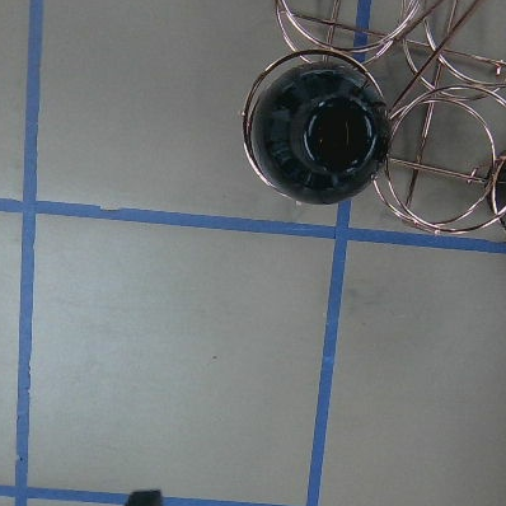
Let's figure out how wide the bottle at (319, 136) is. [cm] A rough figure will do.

7 centimeters

